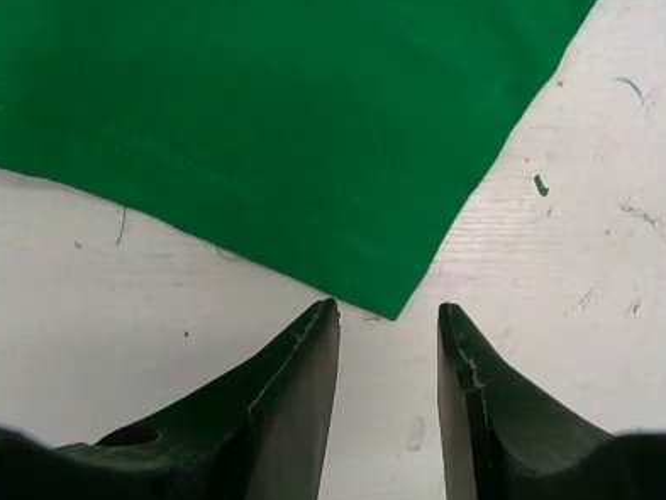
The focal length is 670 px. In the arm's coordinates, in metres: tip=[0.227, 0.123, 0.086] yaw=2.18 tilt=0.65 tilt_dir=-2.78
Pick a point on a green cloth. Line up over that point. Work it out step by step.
Green cloth: pixel (275, 41)
Spot straight below the gripper: (354, 238)
Offset right in the image ≈ -0.023 m
Offset up in the image ≈ 0.063 m
Image right, in the arm's axes = (cos(yaw), sin(yaw)) = (cos(2.18), sin(2.18)) = (-0.572, 0.820)
Image up, in the arm's axes = (-sin(yaw), cos(yaw)) = (-0.820, -0.572)
Move = offset right * image right + offset up * image up = -0.023 * (-0.572, 0.820) + 0.063 * (-0.820, -0.572) = (-0.039, -0.055) m
Target = tip + move = (0.227, 0.123) + (-0.039, -0.055) = (0.188, 0.068) m
Length of the move = sqrt((-0.039)^2 + (-0.055)^2) = 0.067 m
Lined up before moving (within 0.02 m)? 0.067 >= 0.02, so no
